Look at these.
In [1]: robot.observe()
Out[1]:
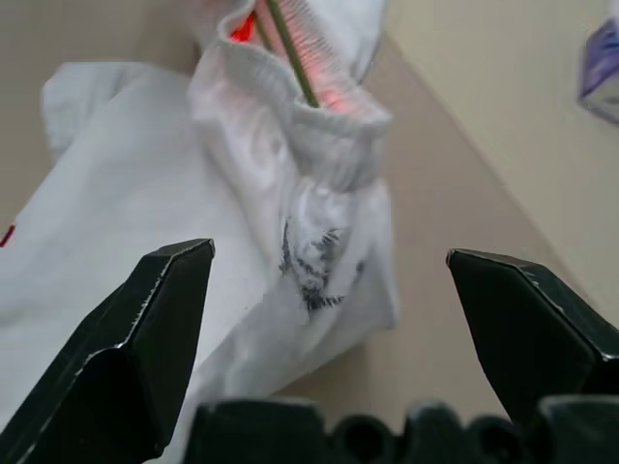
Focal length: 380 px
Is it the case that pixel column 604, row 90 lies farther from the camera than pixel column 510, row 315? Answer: yes
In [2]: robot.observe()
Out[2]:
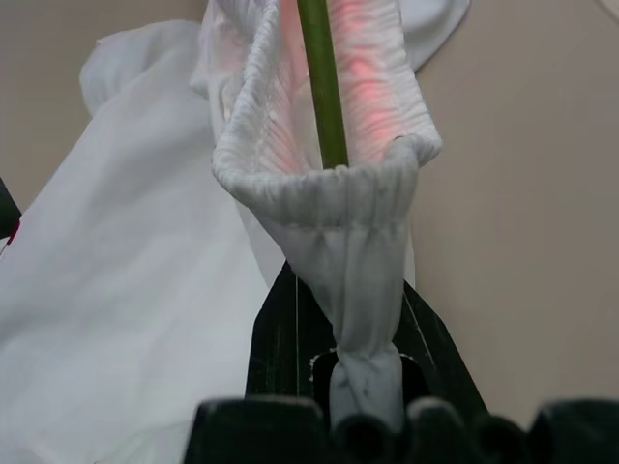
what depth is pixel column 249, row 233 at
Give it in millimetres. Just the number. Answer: 185
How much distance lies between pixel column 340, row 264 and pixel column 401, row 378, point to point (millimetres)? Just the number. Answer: 21
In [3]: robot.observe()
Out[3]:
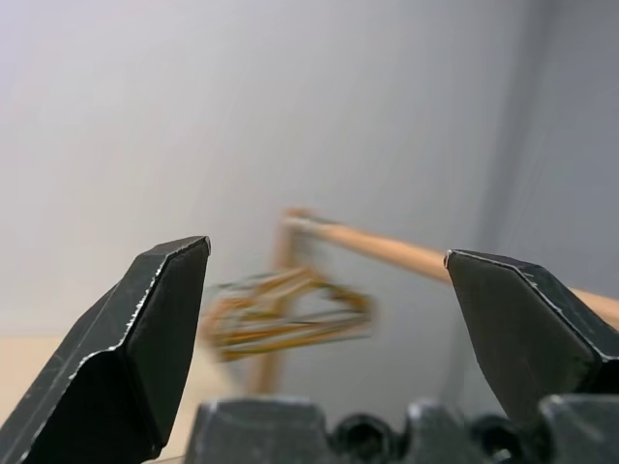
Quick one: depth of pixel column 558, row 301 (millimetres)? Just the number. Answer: 67
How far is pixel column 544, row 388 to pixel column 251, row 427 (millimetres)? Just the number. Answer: 53
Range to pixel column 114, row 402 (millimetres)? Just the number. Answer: 59
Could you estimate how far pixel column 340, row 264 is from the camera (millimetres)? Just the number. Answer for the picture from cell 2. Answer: 57
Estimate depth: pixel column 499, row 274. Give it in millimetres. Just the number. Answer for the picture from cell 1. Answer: 79
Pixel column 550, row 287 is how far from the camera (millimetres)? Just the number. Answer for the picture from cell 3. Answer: 70
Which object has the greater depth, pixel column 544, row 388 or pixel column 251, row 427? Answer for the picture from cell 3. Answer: pixel column 544, row 388
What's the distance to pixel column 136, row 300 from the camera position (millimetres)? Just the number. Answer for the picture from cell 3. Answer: 65
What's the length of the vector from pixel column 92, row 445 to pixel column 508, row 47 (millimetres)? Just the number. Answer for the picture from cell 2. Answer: 312
